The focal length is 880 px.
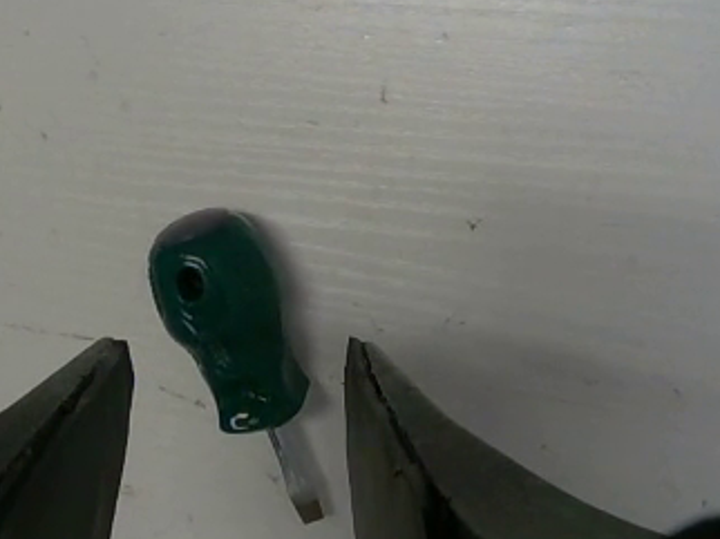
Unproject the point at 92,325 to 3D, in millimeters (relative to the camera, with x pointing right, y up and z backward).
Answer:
(-83, -17, -265)

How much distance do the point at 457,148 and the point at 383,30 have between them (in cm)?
3.6

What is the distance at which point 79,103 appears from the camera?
249 millimetres

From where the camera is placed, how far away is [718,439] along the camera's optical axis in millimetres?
239

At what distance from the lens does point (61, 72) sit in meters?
0.247

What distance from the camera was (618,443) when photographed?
9.62 inches

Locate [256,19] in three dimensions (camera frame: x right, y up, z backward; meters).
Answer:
(-0.028, 0.068, -0.234)

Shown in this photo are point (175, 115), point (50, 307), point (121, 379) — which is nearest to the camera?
point (121, 379)

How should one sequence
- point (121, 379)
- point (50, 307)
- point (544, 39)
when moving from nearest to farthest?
point (121, 379), point (544, 39), point (50, 307)

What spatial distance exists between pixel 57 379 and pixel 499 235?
0.144 metres

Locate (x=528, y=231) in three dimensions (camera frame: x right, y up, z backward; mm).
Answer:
(44, 10, -235)

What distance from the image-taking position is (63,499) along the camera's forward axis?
0.099 m

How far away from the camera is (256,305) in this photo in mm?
228

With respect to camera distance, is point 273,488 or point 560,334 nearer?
point 560,334

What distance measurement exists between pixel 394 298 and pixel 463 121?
2.04 inches

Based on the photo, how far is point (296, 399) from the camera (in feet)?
0.784

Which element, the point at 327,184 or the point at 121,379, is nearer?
the point at 121,379

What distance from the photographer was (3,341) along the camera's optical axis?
272 mm

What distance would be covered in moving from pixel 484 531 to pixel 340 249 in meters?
0.175

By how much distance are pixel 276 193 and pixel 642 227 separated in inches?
3.81

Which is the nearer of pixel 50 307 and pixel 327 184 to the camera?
pixel 327 184

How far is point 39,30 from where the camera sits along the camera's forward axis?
0.245 metres

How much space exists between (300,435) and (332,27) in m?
0.117
